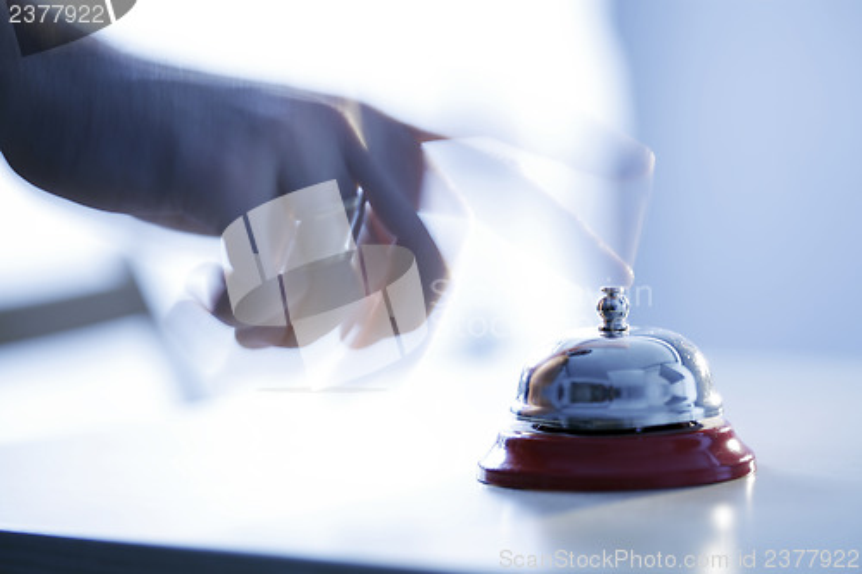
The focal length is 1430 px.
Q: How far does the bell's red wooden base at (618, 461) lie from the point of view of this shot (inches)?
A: 17.0 inches
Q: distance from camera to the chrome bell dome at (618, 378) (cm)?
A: 44.3 centimetres
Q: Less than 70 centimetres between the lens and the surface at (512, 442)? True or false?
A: true
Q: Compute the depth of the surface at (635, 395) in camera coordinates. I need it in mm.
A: 442 millimetres
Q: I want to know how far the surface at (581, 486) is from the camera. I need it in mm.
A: 431 millimetres
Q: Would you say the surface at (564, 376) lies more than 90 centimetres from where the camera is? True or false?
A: false
